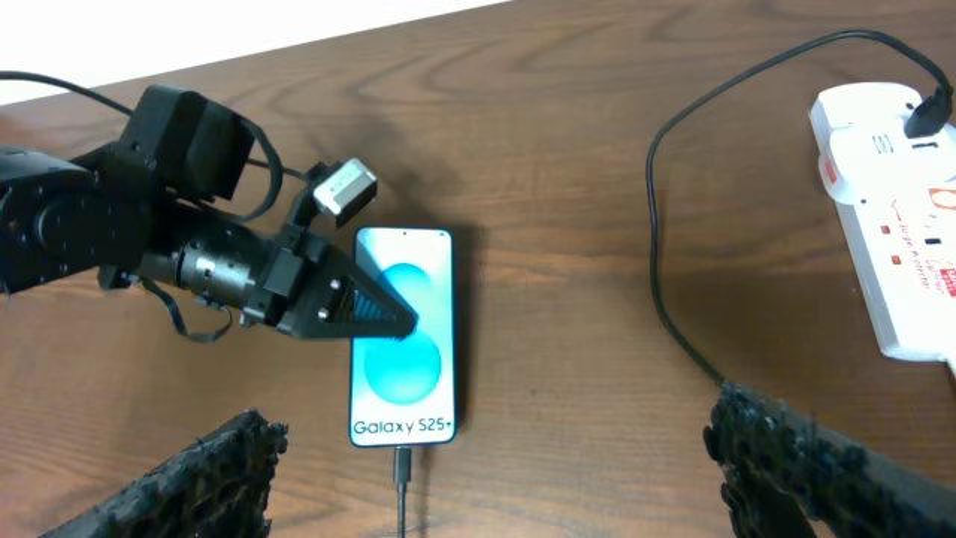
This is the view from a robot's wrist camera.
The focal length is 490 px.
* **gripper advance to level with the socket:** 9.0 inches.
* **the narrow white power strip vs the flat blue-screened phone nearest fingers:** The flat blue-screened phone.
* **L/R of the socket w.r.t. gripper:** Right.
